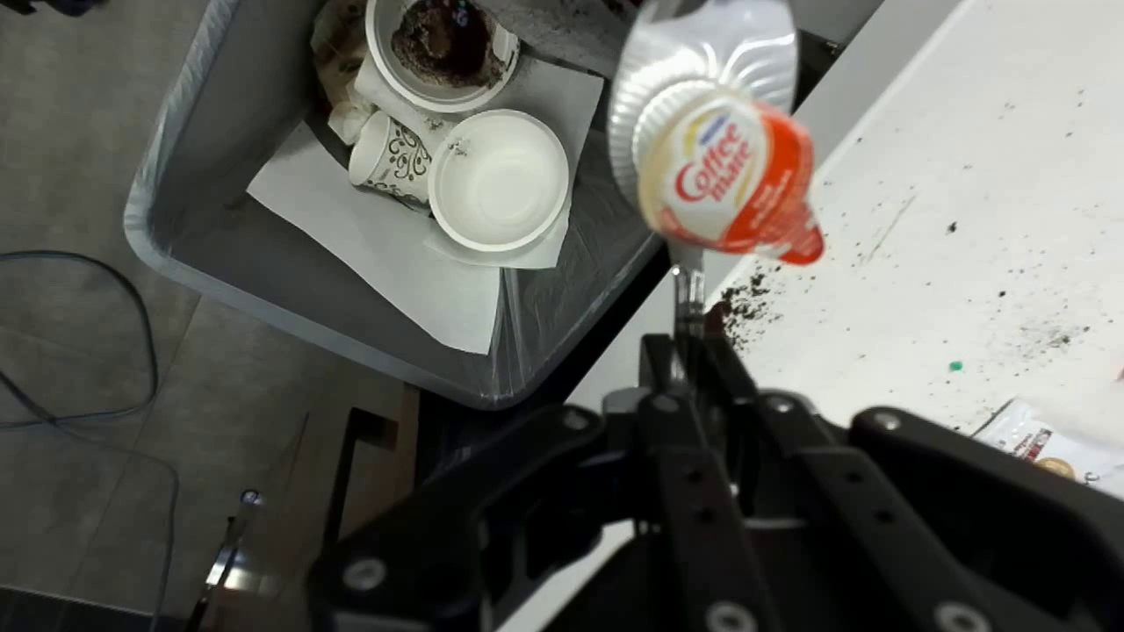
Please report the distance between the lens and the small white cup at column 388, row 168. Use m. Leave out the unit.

0.715

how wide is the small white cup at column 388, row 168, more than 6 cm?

Yes.

